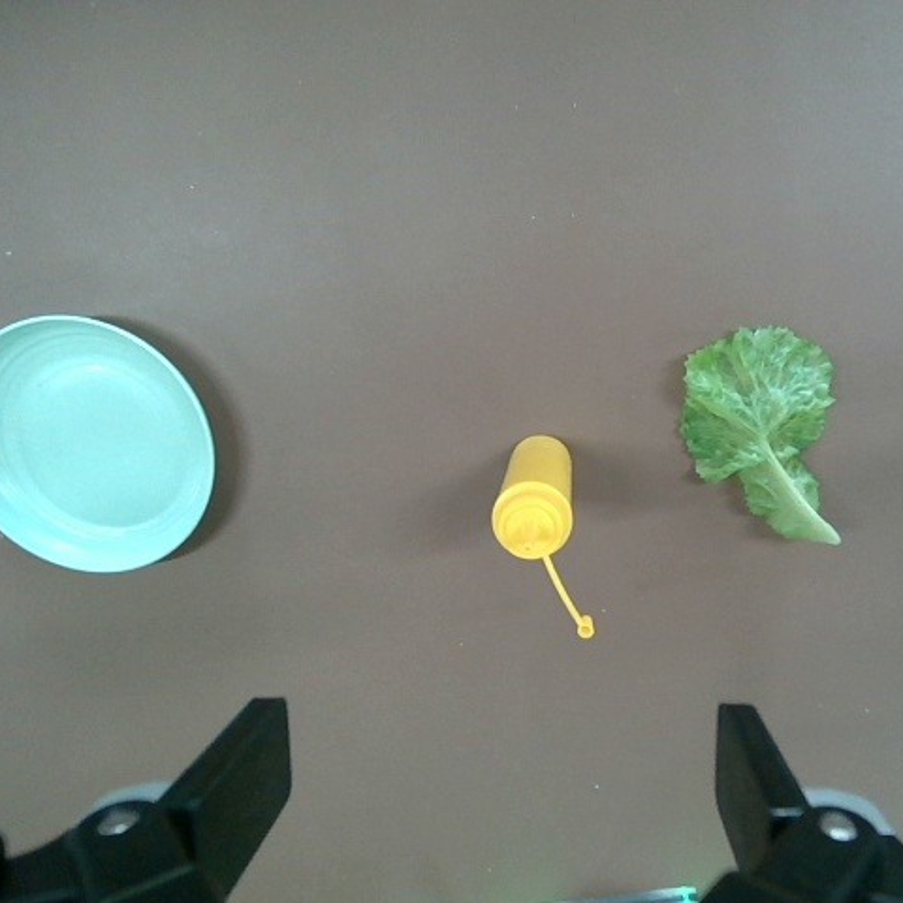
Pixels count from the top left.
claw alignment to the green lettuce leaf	Right: 16.1 centimetres, up: 6.0 centimetres.
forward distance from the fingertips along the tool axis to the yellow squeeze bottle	25.3 centimetres.
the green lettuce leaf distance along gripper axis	37.2 centimetres.
